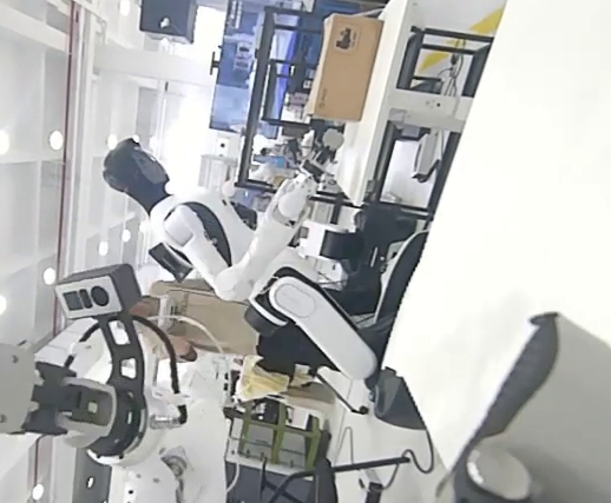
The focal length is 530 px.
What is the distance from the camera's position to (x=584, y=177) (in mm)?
333

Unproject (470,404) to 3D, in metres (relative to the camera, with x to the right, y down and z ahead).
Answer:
(0.128, 0.125, 0.423)

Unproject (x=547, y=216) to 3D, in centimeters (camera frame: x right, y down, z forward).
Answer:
(15.2, -1.9, 36.4)

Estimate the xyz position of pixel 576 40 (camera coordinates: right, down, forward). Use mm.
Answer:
(169, -130, 380)

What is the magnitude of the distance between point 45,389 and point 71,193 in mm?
5141

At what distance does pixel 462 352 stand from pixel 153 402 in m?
0.27

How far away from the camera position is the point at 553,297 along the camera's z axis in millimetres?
335

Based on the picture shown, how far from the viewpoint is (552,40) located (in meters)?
0.41

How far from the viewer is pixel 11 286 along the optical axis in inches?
175.28

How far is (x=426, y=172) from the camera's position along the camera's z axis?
2511mm

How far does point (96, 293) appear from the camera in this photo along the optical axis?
387 millimetres

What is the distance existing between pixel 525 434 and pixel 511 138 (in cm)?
40.2

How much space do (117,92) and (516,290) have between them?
544.4cm

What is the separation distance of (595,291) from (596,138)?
0.300 feet

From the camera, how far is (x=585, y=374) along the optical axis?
9.1 centimetres

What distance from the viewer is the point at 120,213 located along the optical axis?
210.52 inches

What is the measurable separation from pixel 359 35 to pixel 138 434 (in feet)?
5.59

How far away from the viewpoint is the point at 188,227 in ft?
4.82
